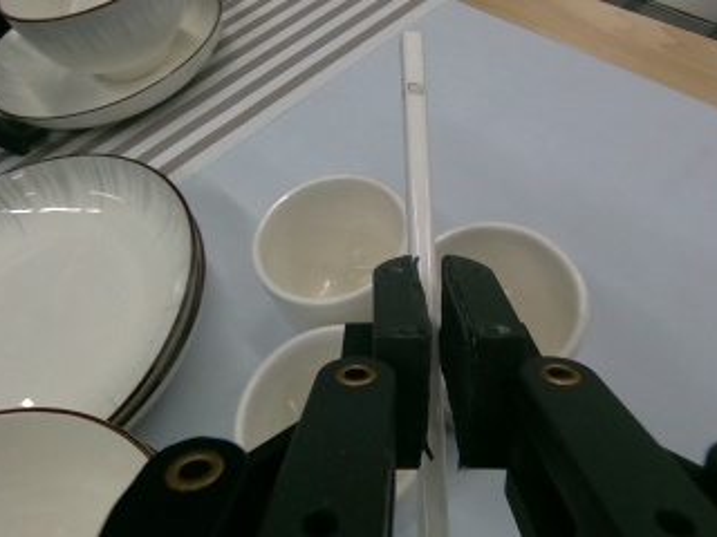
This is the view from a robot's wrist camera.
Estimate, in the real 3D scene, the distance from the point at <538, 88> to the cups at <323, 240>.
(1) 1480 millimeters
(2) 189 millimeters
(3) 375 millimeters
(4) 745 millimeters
(2)
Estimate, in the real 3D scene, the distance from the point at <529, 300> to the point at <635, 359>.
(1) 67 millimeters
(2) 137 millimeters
(1)
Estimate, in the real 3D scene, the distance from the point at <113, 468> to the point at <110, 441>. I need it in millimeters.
20 millimeters
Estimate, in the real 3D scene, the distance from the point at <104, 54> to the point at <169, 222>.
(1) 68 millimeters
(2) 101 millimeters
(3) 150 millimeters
(3)
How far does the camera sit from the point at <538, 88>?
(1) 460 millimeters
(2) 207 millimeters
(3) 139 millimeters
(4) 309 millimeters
(4)
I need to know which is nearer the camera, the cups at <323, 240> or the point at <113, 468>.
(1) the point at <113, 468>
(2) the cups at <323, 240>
(1)
